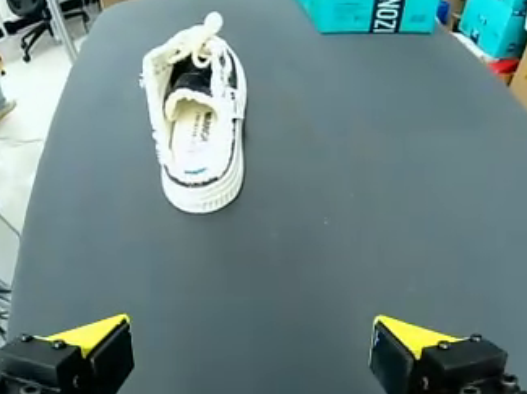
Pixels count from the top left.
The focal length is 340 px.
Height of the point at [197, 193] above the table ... 0.9 in
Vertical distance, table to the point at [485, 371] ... 7.5 in
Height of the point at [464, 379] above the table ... 7.5 in
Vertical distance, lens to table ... 10.4 in
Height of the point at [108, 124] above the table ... 0.0 in
